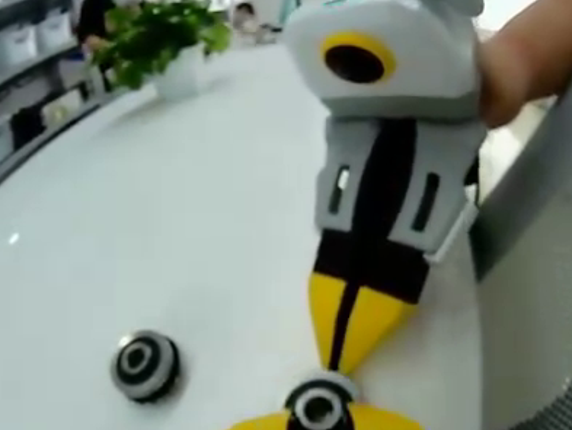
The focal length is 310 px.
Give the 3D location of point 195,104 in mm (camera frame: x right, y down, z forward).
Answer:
(-198, -247, 633)

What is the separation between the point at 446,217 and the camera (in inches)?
4.46

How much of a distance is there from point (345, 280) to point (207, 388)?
9.6cm

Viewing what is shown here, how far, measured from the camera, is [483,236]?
212 mm

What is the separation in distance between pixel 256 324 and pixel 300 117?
1.128 feet

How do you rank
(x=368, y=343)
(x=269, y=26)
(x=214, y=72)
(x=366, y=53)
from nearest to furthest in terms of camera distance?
(x=366, y=53), (x=368, y=343), (x=214, y=72), (x=269, y=26)

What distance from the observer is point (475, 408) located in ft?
0.361

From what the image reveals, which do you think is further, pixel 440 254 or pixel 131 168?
pixel 131 168

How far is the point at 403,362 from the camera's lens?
14.0 cm

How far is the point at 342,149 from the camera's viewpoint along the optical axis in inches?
6.00

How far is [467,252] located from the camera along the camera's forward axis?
0.634ft

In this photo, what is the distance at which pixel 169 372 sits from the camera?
141mm

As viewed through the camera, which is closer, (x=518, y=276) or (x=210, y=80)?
(x=518, y=276)

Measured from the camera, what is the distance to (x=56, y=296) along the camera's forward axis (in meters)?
0.225

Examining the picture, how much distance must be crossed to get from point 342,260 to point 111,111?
1063 millimetres

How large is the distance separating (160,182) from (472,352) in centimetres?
34.9

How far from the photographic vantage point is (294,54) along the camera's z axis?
0.376ft

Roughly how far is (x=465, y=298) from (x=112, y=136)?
705mm

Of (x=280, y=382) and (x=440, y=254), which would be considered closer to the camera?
(x=440, y=254)

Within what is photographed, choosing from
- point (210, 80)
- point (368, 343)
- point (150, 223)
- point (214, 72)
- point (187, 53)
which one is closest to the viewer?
point (368, 343)

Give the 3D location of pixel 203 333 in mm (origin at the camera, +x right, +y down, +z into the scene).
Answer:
(-52, 70, 175)

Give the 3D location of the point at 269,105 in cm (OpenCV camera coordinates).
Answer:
(-3.0, -19.1, 51.7)

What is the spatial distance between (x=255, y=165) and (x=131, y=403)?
0.260m
